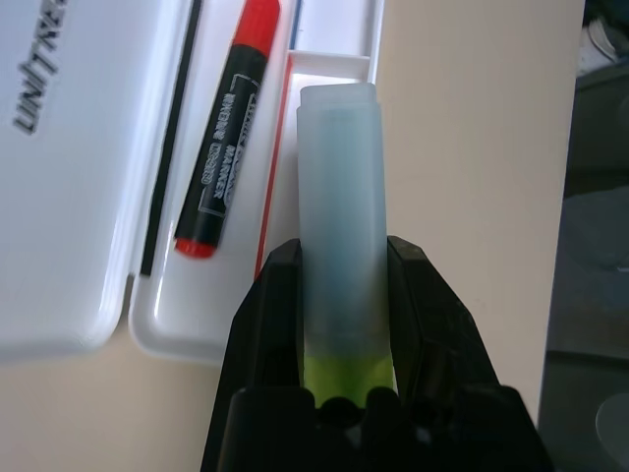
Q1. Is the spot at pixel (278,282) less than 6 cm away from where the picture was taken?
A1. No.

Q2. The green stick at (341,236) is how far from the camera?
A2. 11.1 cm from the camera.

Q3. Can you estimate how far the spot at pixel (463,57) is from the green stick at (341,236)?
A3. Estimated: 12.6 cm.

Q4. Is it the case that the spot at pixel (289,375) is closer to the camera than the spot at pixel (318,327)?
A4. Yes.

